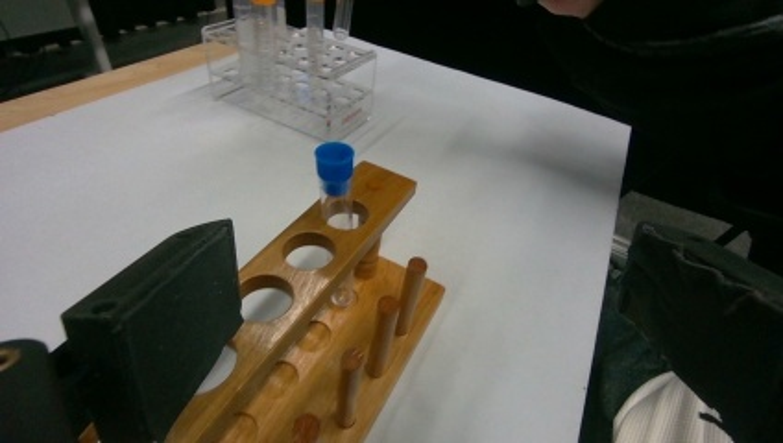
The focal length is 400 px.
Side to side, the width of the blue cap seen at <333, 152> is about 0.013 metres.
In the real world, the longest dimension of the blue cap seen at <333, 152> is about 0.022 metres.
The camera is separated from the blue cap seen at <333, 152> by 0.168 metres.
